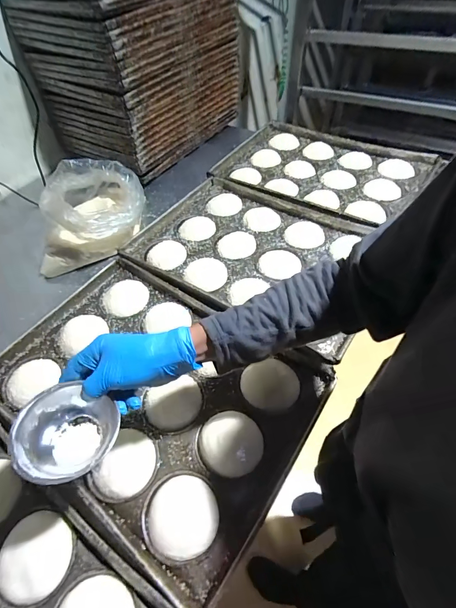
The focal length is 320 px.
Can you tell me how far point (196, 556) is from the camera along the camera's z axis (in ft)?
1.289

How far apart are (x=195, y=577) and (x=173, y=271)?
1.747 feet

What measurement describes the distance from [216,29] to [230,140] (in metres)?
0.339

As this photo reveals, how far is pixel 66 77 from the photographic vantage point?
857 mm

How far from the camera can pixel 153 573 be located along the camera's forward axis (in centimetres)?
36.8

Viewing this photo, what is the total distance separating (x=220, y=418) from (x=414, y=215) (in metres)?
0.369

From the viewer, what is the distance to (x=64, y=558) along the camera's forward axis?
38.4cm

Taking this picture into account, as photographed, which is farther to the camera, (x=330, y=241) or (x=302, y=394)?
(x=330, y=241)

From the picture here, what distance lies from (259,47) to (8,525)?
64.50 inches

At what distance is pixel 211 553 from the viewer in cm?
39.6

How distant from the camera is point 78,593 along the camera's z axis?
360 mm

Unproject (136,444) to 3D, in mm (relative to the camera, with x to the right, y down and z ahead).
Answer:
(-139, 214, 469)

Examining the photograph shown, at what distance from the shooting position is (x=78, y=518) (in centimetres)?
39.7

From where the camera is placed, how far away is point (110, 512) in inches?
16.77

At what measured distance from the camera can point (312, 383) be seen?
0.542 metres

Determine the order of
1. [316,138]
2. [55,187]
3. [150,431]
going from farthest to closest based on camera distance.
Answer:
[316,138] → [55,187] → [150,431]

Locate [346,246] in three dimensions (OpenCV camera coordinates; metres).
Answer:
(0.256, -0.123, 0.728)

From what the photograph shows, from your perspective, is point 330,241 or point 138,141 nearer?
point 330,241

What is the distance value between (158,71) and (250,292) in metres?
0.640

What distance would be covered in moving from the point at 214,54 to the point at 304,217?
607mm

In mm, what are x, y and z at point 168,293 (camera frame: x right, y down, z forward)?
(-126, -20, 669)

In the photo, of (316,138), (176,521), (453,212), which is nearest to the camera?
(453,212)

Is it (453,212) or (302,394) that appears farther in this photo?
(302,394)
